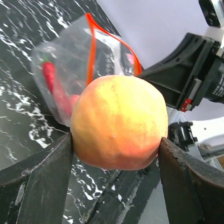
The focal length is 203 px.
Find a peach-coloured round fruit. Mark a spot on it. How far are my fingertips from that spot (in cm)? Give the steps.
Where the fingertips would meet: pixel (115, 139), depth ≈ 14.9 cm
Peach-coloured round fruit: pixel (119, 122), depth ≈ 12.3 cm
Forward = object depth - fingertip depth = 12.3 - 14.9 = -2.6 cm
Right of the fingertips ≈ 0.3 cm
Down from the fingertips ≈ -1.4 cm
Straight-line distance = √(forward² + right² + down²) = √((-2.6)² + 0.3² + (-1.4)²) = 3.0 cm
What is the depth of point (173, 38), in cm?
74.1
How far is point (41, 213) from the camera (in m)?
0.087
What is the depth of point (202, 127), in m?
0.555
